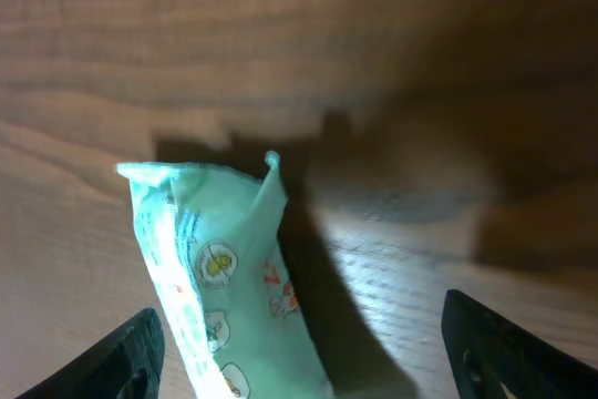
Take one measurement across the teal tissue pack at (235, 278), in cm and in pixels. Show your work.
Physical size ~ 4.2 cm
Edge pixels: (158, 296), (285, 267)
Apparent size = sqrt((285 - 158)**2 + (296 - 267)**2) = 130 px
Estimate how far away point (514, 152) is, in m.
0.100
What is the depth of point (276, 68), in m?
0.123
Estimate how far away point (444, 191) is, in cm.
11.0
